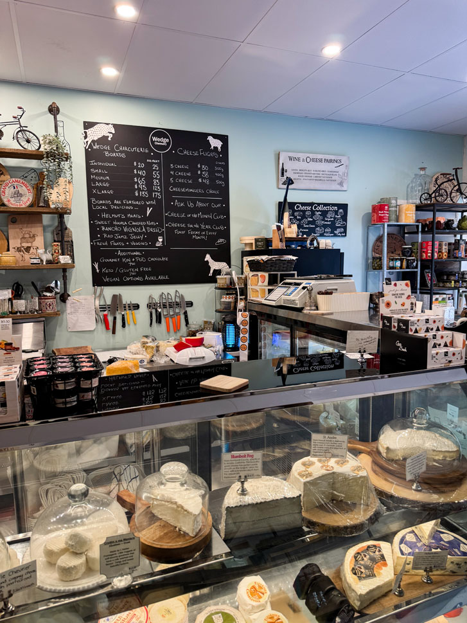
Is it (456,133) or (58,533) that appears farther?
(456,133)

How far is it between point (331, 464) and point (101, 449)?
73 cm

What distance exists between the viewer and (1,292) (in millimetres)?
3732

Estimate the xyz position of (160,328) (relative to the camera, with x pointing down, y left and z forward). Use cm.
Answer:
(18, 76, 457)

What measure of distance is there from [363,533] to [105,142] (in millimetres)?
4043

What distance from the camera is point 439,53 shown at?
3.49 m

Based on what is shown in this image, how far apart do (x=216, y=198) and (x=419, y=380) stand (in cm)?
351

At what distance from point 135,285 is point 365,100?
304 cm

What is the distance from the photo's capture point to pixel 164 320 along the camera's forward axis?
181 inches

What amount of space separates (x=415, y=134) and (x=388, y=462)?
535 centimetres

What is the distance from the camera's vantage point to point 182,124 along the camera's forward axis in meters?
4.52

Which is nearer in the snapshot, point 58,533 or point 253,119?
point 58,533

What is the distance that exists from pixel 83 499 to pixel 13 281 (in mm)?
3378

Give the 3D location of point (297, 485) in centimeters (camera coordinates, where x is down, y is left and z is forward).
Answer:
(54, -20, 135)

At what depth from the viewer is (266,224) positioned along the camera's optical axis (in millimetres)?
4973

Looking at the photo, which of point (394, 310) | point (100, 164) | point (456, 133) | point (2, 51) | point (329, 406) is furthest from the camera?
point (456, 133)

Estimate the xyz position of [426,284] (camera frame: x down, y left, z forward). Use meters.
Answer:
(-0.34, -2.44, 5.54)

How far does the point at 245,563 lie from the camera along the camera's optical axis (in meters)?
1.20

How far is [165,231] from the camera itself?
14.9 ft

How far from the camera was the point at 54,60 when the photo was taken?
3463mm

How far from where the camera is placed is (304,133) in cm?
508

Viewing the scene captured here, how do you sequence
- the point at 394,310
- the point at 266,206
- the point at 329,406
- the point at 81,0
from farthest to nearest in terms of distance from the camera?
the point at 266,206
the point at 81,0
the point at 394,310
the point at 329,406

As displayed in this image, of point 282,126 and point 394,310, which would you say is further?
point 282,126
